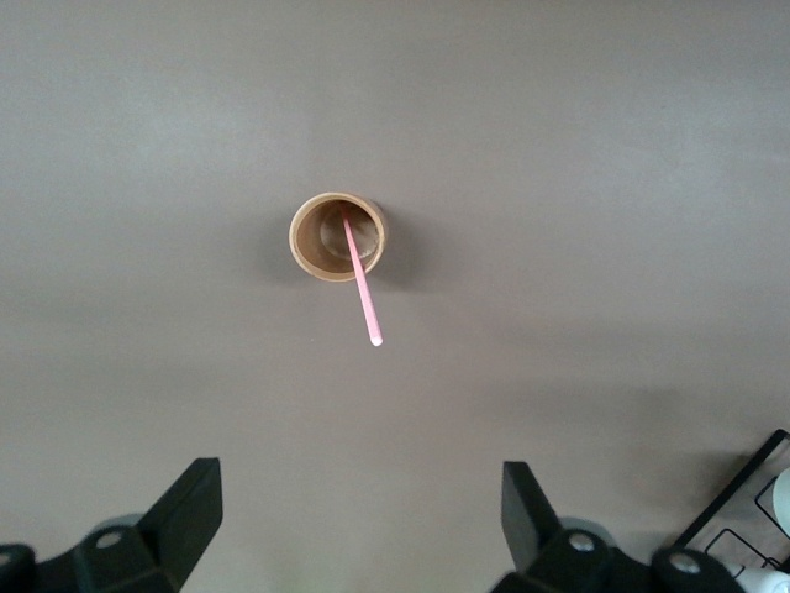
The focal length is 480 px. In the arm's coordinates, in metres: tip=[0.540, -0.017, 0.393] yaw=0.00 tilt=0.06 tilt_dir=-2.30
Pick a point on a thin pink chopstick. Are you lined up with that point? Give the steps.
Thin pink chopstick: at (372, 320)
Where the gripper would land: (398, 296)
Error right in the image ≈ -0.014 m
Error up in the image ≈ 0.012 m, ignoring height (the point only appears below the landing spot because of the viewpoint)
Image right, in the arm's axes = (cos(yaw), sin(yaw)) = (cos(0.00), sin(0.00)) = (1.000, 0.000)
Image up, in the arm's axes = (-sin(yaw), cos(yaw)) = (0.000, 1.000)
Move = error right × image right + error up × image up = -0.014 × (1.000, 0.000) + 0.012 × (0.000, 1.000) = (-0.014, 0.012) m
New position = tip + move = (0.540, -0.017) + (-0.014, 0.012) = (0.526, -0.005) m
Length of the move = √((-0.014)² + 0.012²) = 0.018 m
Lined up (within 0.02 m)? 0.018 < 0.02, so yes
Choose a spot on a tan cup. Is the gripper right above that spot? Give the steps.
Tan cup: at (316, 235)
Where the gripper would land: (398, 296)
Error right in the image ≈ -0.086 m
Error up in the image ≈ 0.072 m
Image right, in the arm's axes = (cos(yaw), sin(yaw)) = (cos(0.00), sin(0.00)) = (1.000, 0.000)
Image up, in the arm's axes = (-sin(yaw), cos(yaw)) = (0.000, 1.000)
Move = error right × image right + error up × image up = -0.086 × (1.000, 0.000) + 0.072 × (0.000, 1.000) = (-0.086, 0.072) m
New position = tip + move = (0.540, -0.017) + (-0.086, 0.072) = (0.454, 0.055) m
Length of the move = √((-0.086)² + 0.072²) = 0.112 m
Lined up (within 0.02 m)? 0.112 ≥ 0.02, so no
